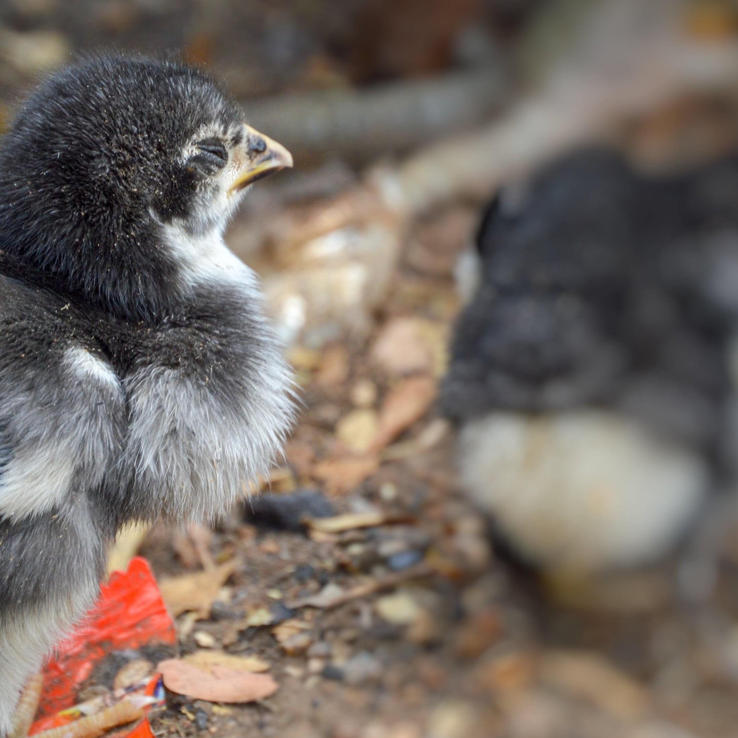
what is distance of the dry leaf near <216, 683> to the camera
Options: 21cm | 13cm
21cm
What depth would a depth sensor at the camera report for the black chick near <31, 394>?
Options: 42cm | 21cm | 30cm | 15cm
21cm
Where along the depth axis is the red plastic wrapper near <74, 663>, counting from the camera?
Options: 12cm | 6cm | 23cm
23cm
